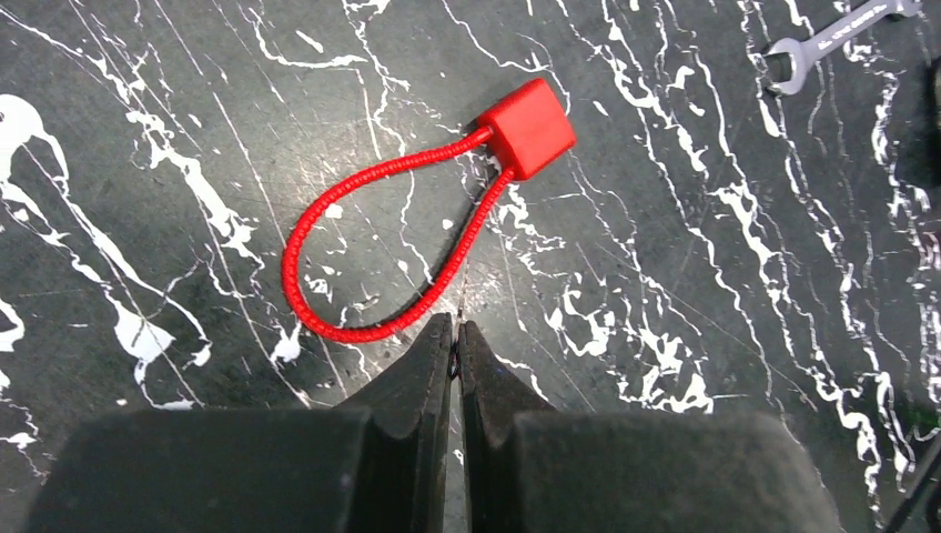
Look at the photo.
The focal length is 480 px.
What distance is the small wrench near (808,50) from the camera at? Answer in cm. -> Maybe 30.0 centimetres.
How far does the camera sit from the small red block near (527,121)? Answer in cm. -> Looks like 20.1 centimetres.
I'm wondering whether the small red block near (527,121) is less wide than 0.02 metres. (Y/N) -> N
